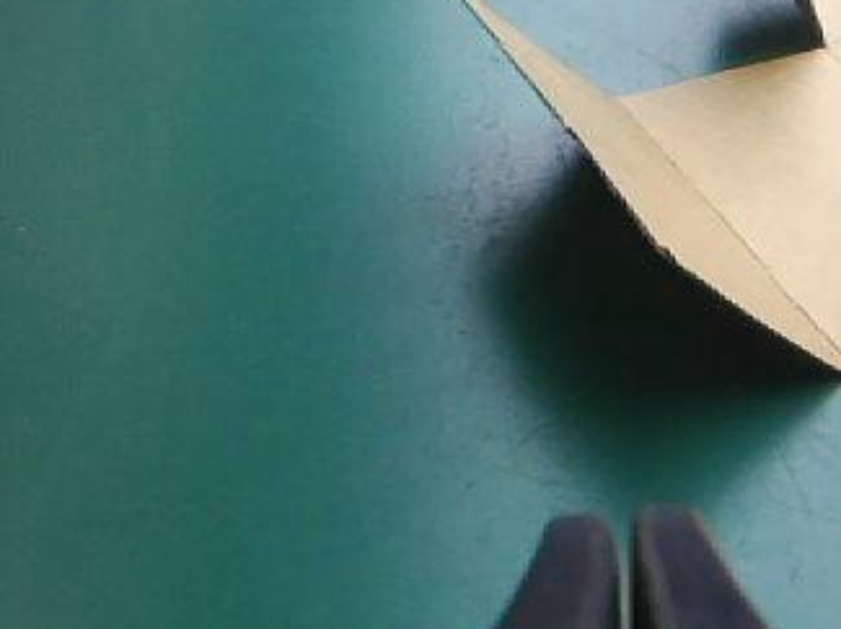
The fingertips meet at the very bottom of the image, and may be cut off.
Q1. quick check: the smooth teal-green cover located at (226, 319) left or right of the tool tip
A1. Left.

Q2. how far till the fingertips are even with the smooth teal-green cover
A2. ~0.289 m.

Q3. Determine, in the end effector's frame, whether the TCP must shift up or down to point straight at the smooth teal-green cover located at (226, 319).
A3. Down.

